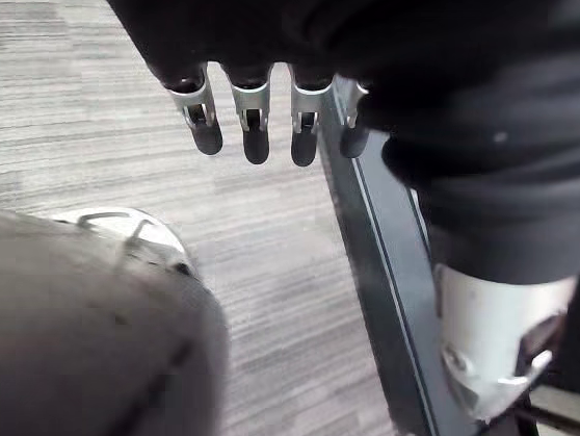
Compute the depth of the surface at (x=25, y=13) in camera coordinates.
About 56.5 cm

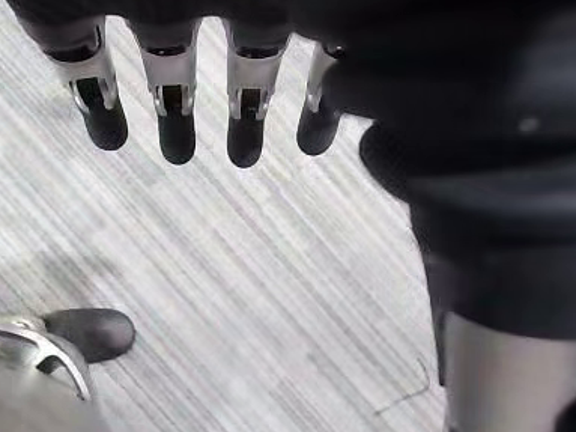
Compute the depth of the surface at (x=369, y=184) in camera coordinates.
About 69.9 cm

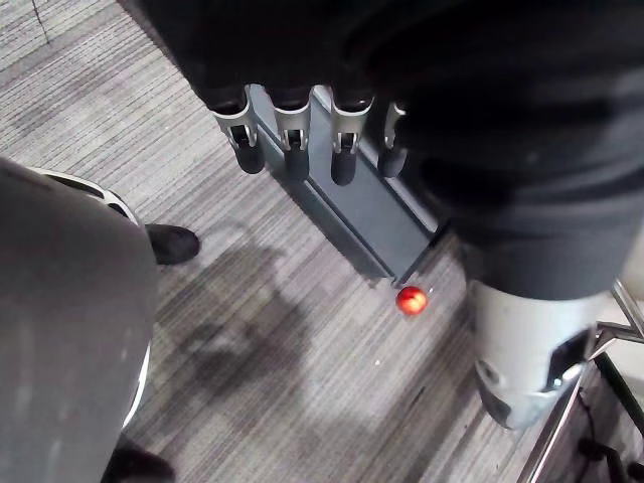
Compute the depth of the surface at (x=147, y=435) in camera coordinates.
About 51.8 cm

